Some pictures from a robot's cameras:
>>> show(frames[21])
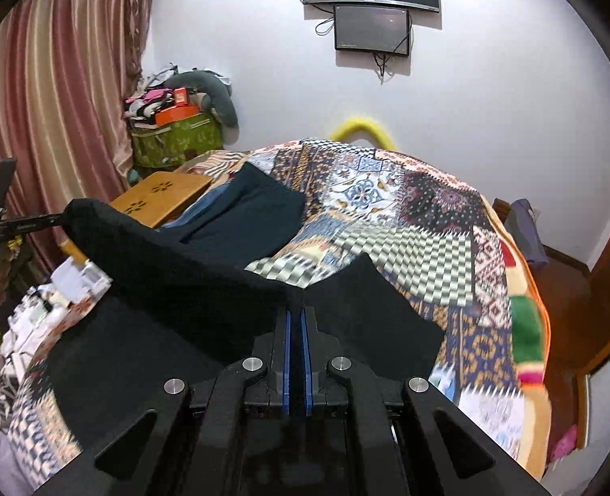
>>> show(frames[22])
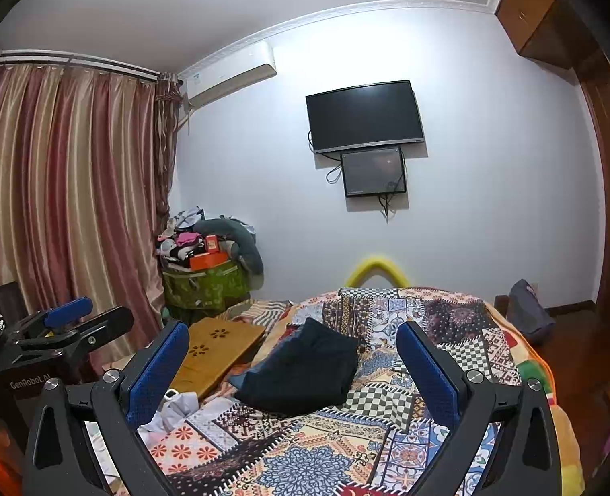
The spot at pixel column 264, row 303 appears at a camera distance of 50.5 inches.
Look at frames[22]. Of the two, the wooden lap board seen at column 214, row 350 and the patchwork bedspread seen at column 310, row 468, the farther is the wooden lap board.
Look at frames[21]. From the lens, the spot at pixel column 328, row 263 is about 14.4 inches away.
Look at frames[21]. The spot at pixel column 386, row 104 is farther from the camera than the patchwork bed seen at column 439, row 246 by 28.2 inches.
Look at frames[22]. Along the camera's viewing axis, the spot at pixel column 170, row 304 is 70.1 inches out.
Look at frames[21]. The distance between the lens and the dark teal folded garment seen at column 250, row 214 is 20.7 inches.
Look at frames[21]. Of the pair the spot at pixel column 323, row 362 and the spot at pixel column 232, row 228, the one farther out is the spot at pixel column 232, row 228.
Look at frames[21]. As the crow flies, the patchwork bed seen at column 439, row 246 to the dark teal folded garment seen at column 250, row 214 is 16.0 inches.
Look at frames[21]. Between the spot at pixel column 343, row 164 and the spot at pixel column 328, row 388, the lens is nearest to the spot at pixel column 328, row 388.
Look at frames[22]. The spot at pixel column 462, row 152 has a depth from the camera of 50.8 inches.
